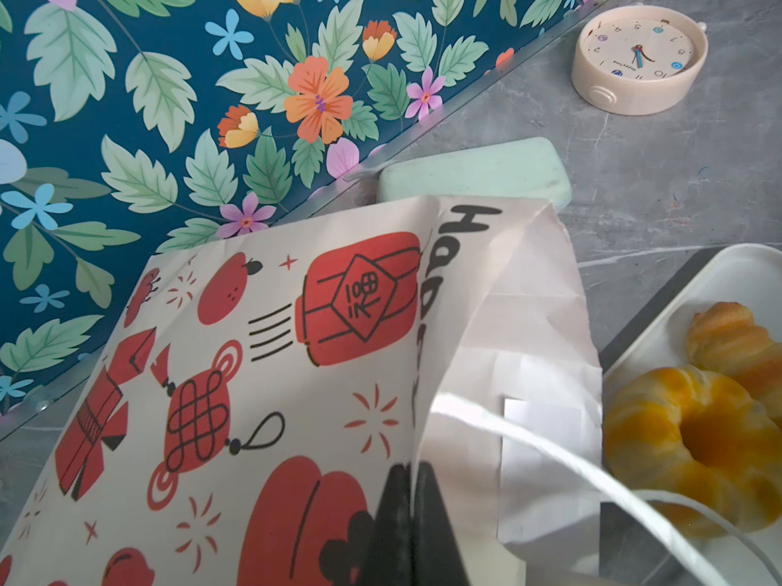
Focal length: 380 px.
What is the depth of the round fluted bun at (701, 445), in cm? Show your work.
Actual size ≈ 7.4 cm
Edges: (683, 494), (728, 377)
Apparent size = √((728 - 683)² + (494 - 377)²) = 125 px
Distance = focal length · actual size / apparent size = 380 · 7.4 / 125 = 22.5 cm
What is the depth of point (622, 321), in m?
0.31
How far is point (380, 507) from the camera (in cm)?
7.3
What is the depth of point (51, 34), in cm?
23.8
